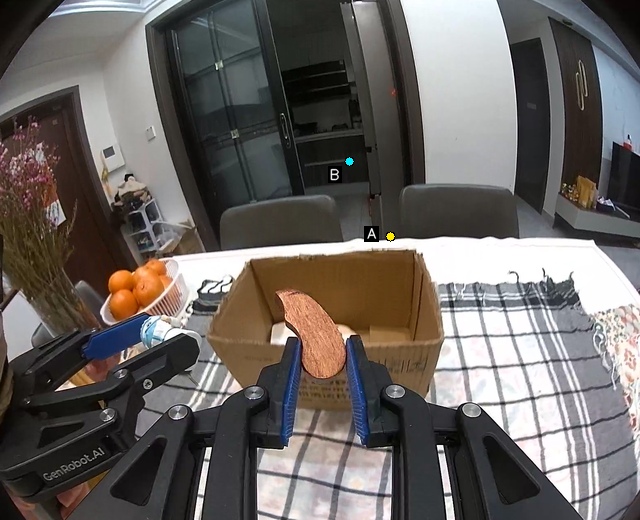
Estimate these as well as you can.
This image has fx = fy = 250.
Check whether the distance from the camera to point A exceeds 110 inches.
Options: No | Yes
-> No
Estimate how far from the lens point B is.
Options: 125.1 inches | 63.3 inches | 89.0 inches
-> 125.1 inches
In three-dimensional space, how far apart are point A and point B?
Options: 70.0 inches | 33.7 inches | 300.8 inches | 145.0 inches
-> 70.0 inches
